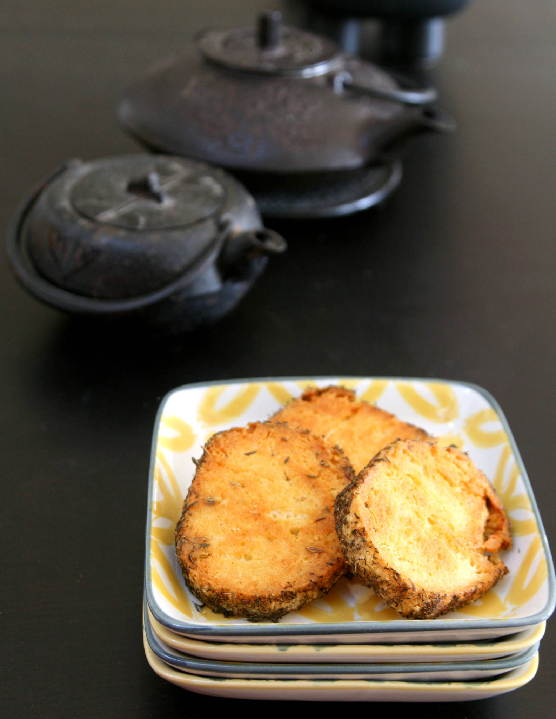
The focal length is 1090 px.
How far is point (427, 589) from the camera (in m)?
0.341
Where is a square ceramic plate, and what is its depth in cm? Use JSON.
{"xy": [353, 649], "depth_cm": 33.1}
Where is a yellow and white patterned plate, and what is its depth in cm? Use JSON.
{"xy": [344, 686], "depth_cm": 33.5}
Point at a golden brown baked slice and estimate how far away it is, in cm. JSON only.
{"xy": [263, 521], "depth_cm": 36.0}
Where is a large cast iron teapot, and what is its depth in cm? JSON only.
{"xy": [276, 104], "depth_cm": 56.7}
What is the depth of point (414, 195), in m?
0.662
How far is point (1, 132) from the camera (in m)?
0.715
